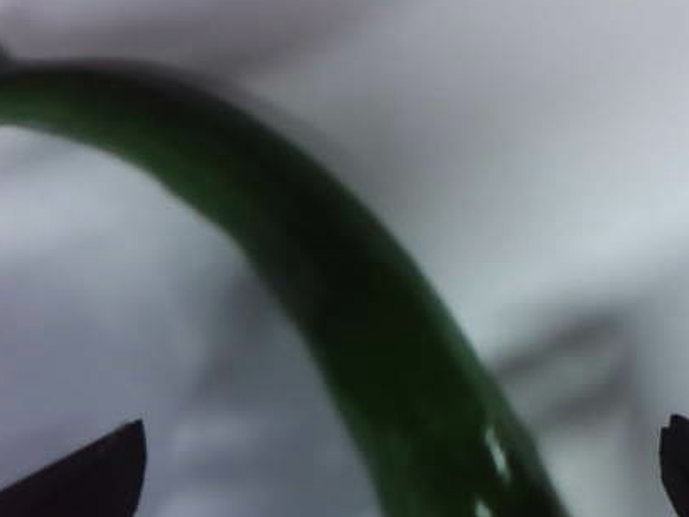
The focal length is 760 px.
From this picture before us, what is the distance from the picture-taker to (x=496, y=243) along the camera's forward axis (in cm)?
15.3

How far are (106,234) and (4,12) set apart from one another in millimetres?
47

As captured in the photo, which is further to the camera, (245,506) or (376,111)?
(376,111)

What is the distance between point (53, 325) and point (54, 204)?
0.93 inches

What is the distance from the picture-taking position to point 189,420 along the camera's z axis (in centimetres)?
15.4

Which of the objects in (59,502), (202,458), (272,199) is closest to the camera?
(59,502)

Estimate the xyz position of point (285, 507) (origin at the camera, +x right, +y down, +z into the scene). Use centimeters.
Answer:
(-1.2, 5.0, 15.2)

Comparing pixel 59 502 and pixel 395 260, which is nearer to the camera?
pixel 59 502

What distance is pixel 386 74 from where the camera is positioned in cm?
15.4

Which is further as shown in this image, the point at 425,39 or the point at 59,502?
the point at 425,39

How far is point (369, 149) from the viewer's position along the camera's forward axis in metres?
0.153

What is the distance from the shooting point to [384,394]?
123 millimetres

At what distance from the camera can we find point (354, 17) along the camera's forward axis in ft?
0.509

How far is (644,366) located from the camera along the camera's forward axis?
0.151 meters

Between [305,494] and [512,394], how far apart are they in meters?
0.046

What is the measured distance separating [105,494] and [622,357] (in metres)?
0.099

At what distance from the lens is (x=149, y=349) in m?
0.155

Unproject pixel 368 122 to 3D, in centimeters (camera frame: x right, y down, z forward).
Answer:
(0.5, -2.7, 15.4)

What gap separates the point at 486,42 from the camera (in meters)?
0.154

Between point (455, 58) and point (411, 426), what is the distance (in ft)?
0.250

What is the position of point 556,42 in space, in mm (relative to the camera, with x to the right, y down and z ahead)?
(43, -44, 154)

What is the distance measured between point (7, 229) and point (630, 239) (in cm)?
12.3

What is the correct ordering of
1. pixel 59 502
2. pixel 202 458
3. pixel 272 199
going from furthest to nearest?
pixel 202 458 > pixel 272 199 > pixel 59 502
